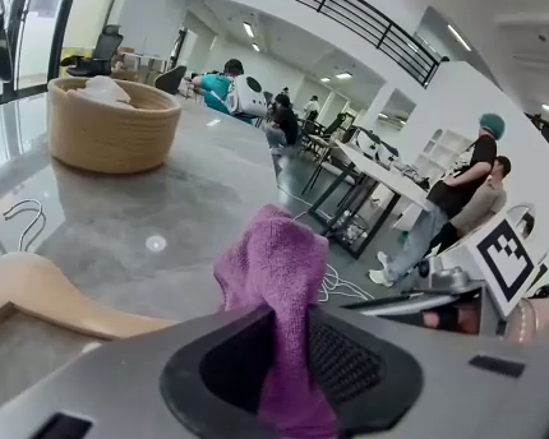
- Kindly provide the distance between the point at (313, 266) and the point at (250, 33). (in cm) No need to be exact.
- Around 681 cm
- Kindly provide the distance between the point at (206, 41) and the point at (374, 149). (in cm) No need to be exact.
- Around 606 cm
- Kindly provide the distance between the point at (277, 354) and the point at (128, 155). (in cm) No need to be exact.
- Around 26 cm
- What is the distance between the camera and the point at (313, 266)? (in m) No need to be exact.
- Around 0.11 m
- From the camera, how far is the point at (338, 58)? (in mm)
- Around 3864 mm
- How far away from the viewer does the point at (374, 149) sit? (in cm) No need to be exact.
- Around 349 cm
